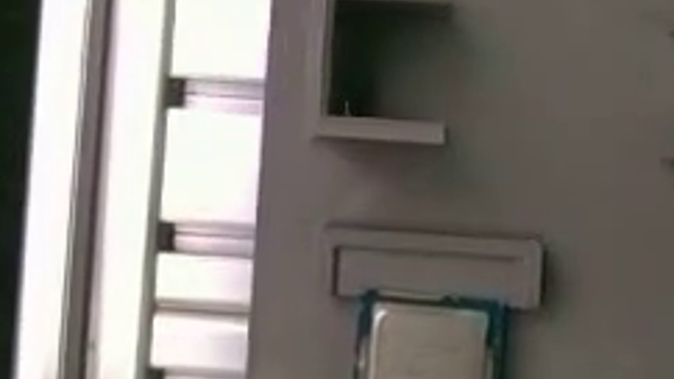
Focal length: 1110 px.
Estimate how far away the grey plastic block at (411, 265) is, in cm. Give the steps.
Physical span ≈ 5.6 cm
Opposite edges: (325, 260), (542, 274)
Apparent span = √((542 - 325)² + (274 - 260)²) = 217 px
Depth = focal length × physical span / apparent span = 1110 × 5.6 / 217 = 28.6 cm
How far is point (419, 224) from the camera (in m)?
0.297
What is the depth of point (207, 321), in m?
0.304
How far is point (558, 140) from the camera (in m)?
0.298
